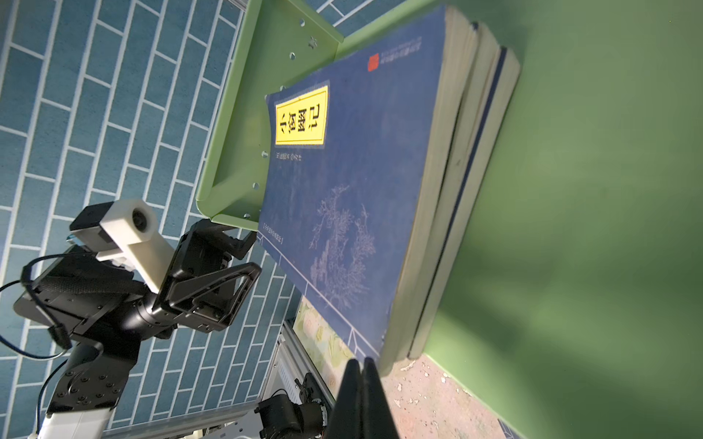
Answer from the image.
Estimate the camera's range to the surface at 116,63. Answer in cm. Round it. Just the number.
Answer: 47
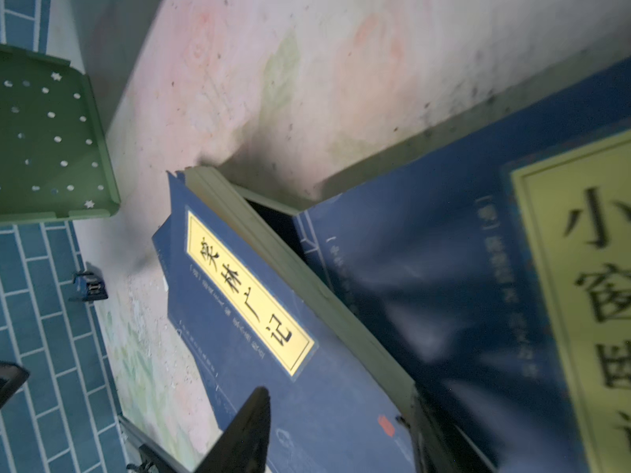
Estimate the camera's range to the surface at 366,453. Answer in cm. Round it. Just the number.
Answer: 11
